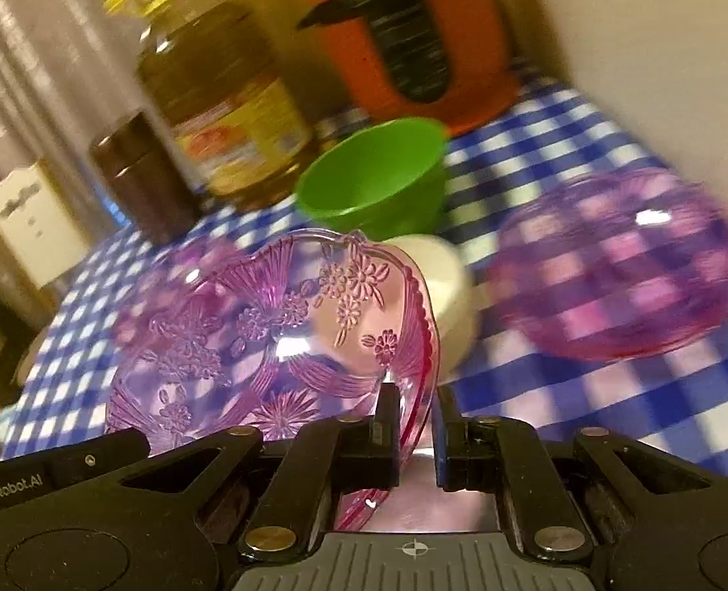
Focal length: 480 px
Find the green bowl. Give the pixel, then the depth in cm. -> (x=375, y=180), 50.2 cm
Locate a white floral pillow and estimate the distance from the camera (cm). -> not found
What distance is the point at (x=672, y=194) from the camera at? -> approx. 29.9 cm
